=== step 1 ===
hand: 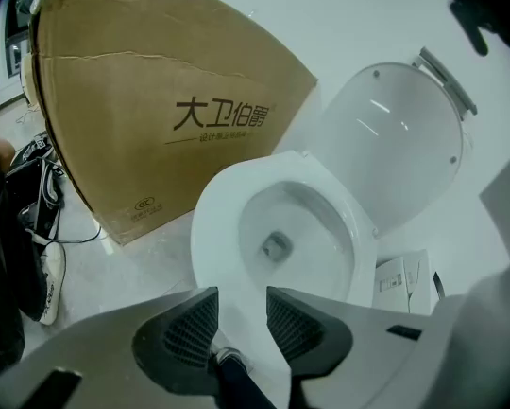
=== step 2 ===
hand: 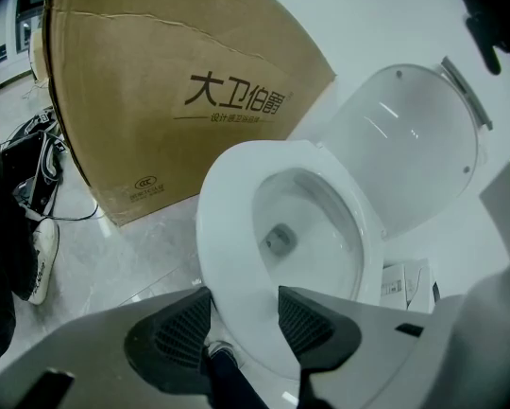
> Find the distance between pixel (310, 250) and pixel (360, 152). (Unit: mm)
296 mm
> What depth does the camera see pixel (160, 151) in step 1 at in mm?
280 mm
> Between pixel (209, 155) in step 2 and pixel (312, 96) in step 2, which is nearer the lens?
Pixel (209, 155) in step 2
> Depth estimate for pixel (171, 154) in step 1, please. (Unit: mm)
313 mm
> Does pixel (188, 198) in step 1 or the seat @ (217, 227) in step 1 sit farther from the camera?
Pixel (188, 198) in step 1
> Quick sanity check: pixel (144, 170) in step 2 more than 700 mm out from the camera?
No
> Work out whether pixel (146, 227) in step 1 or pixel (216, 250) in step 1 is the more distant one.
Pixel (146, 227) in step 1
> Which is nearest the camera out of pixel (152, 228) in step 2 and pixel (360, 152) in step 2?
Pixel (360, 152) in step 2
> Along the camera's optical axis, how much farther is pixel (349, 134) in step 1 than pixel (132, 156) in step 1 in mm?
84 mm
